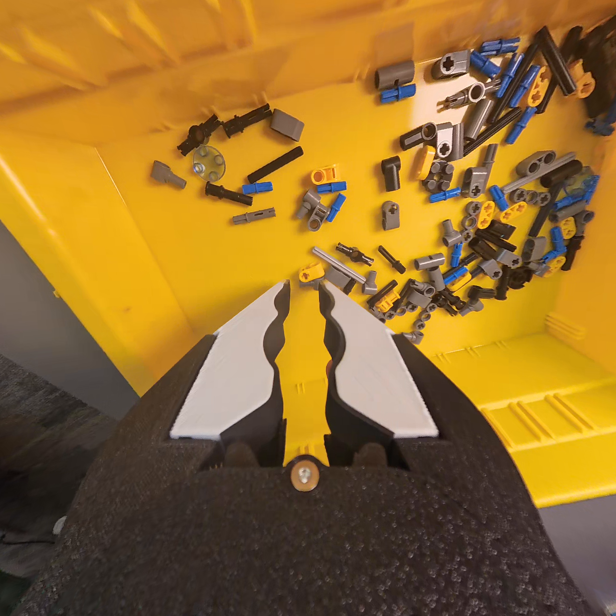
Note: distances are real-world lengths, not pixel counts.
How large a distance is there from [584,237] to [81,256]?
270 millimetres

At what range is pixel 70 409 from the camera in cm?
109.1

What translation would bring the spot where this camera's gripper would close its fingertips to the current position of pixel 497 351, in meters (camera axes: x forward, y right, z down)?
(0.043, 0.143, 0.048)

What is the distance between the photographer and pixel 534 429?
0.486 ft

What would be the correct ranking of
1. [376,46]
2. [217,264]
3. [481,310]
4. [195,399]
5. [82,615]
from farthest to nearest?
[481,310] → [217,264] → [376,46] → [195,399] → [82,615]

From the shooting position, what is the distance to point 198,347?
0.290ft

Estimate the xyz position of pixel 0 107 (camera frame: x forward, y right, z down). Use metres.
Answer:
(0.079, -0.094, -0.061)

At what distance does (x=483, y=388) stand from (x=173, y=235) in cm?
21.8

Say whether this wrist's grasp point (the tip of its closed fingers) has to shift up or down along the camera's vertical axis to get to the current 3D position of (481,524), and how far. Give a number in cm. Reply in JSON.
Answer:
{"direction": "down", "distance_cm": 5.2}

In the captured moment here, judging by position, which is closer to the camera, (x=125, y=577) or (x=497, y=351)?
(x=125, y=577)

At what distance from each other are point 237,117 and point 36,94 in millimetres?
68

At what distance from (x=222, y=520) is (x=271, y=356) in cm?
4.5

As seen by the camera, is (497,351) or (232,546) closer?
(232,546)

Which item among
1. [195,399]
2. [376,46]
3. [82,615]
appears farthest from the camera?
[376,46]

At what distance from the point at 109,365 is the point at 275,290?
15.7 centimetres

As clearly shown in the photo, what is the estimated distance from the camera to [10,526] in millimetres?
1414

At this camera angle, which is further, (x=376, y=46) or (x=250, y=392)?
(x=376, y=46)

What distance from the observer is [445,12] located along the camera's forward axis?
8.4cm

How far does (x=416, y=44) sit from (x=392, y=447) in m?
0.144

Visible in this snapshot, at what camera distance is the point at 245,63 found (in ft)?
0.282

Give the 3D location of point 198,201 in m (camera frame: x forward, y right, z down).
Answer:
(0.138, -0.059, -0.057)

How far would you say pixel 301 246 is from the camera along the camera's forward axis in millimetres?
154

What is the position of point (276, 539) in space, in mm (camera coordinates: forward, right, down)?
(43, -5, 39)

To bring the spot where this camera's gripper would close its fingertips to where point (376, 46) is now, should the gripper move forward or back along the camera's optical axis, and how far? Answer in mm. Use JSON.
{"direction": "back", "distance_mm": 58}

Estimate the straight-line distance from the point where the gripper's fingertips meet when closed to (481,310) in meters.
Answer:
0.131

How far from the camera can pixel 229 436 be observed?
0.063m

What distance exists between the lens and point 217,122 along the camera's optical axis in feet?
0.389
